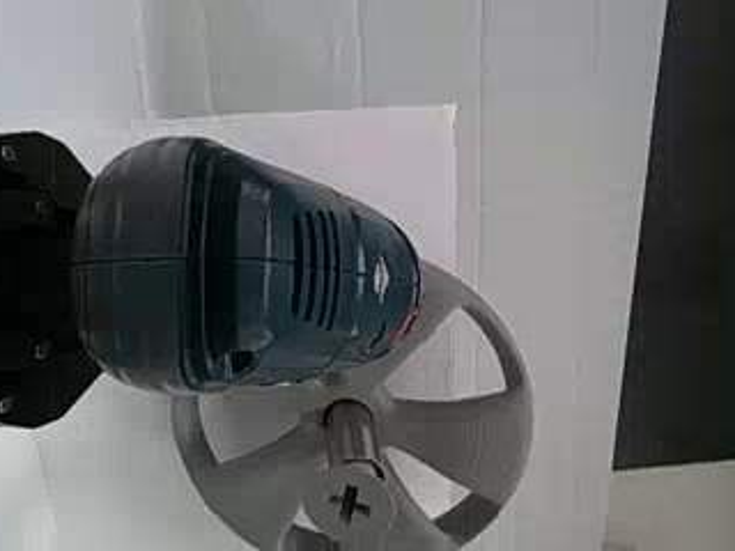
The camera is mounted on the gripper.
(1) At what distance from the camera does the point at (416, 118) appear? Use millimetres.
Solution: 414 millimetres
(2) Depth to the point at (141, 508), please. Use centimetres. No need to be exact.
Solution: 53 centimetres
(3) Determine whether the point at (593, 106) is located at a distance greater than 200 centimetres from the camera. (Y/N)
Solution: N
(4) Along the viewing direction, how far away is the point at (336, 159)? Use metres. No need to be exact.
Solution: 0.41 metres
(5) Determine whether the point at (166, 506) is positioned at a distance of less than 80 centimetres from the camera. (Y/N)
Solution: Y
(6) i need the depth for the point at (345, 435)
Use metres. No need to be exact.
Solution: 0.36 metres
